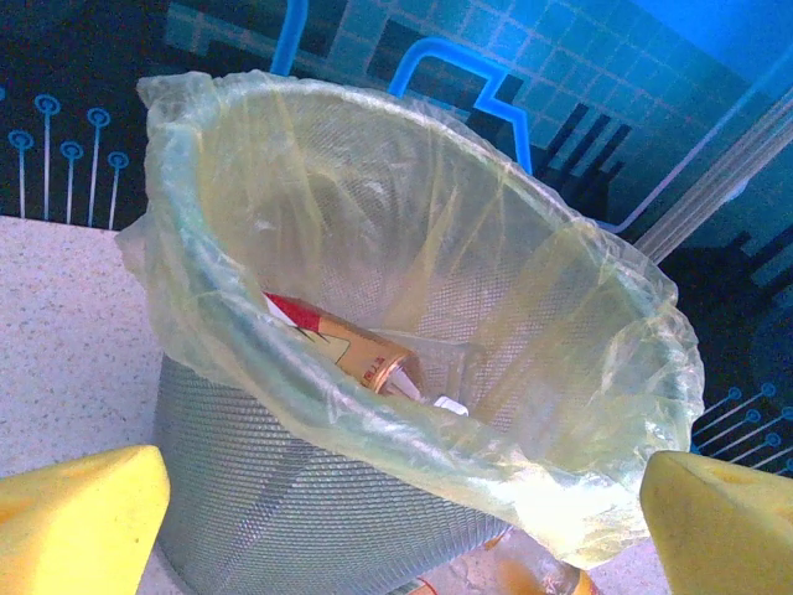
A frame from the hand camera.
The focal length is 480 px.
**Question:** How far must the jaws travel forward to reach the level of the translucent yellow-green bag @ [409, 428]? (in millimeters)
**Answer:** Approx. 36 mm.

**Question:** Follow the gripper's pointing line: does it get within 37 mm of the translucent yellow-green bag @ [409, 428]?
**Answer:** Yes.

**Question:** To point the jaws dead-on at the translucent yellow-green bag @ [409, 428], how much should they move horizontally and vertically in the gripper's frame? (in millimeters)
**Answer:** Right 2 mm; down 21 mm.

